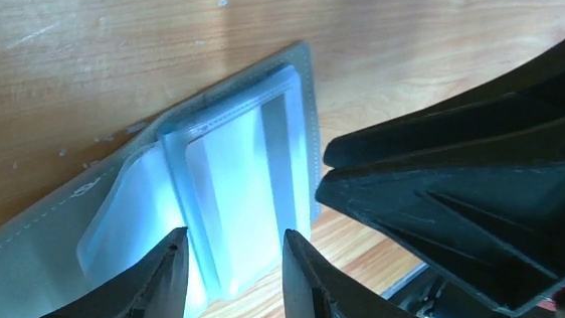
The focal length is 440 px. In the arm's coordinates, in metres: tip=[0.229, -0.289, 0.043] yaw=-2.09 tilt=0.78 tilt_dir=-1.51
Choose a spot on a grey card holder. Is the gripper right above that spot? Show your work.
Grey card holder: at (213, 173)
Going straight down, the gripper lands at: (190, 206)
Error right in the image ≈ 0.010 m
Error up in the image ≈ 0.011 m
Image right, in the arm's axes = (cos(yaw), sin(yaw)) = (cos(-2.09), sin(-2.09)) = (-0.496, -0.868)
Image up, in the arm's axes = (-sin(yaw), cos(yaw)) = (0.868, -0.496)
Move = error right * image right + error up * image up = 0.010 * (-0.496, -0.868) + 0.011 * (0.868, -0.496) = (0.005, -0.014) m
New position = tip + move = (0.229, -0.289) + (0.005, -0.014) = (0.234, -0.303) m
Distance to move = sqrt(0.005^2 + (-0.014)^2) = 0.015 m
Lined up (within 0.02 m)? 0.015 < 0.02, so yes
